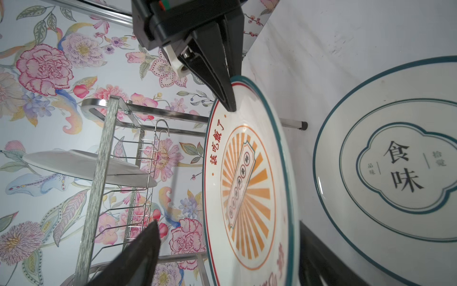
Sideways adjustment for the white round ceramic plate seen at (384, 164)?
A: 191 millimeters to the left
B: 191 millimeters to the right
Answer: B
Is the white round ceramic plate seen at (384, 164) still farther away than 40 millimeters along the line the tool tip is pointing?
A: No
B: Yes
Answer: B
